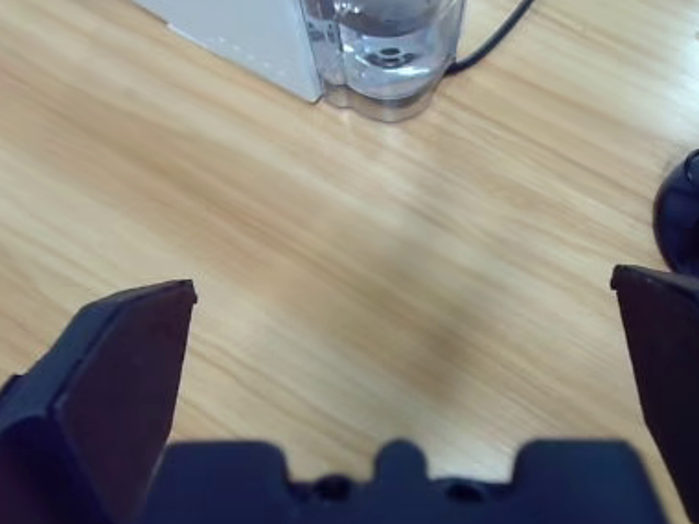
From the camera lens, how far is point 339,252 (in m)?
0.350

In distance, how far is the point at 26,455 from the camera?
7.3cm

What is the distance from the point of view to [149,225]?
369mm

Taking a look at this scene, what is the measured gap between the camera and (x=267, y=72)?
1.257ft

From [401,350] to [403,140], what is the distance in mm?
142

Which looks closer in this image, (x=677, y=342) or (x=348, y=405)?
(x=677, y=342)

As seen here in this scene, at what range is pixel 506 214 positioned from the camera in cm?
34.8

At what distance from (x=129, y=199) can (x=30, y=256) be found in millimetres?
71

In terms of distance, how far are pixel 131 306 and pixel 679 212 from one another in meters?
0.339

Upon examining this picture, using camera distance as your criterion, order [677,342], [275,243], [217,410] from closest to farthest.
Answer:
[677,342]
[217,410]
[275,243]

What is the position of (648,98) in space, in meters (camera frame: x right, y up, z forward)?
(0.203, 0.111, 0.365)

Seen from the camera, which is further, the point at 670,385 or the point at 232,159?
the point at 232,159

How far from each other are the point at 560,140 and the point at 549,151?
0.011 metres

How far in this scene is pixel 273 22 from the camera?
0.326 m

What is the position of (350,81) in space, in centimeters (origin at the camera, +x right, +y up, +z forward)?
(0.1, 11.2, 35.3)

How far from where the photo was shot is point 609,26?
0.386 m

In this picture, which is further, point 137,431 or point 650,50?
point 650,50

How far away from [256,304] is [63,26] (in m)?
0.257

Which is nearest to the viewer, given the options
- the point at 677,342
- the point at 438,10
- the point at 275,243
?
the point at 677,342

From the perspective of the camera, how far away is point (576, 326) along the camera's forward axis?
32.0cm

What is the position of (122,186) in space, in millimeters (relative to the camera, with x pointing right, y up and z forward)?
(-148, 49, 380)

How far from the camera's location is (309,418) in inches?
12.51

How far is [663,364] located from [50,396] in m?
0.098
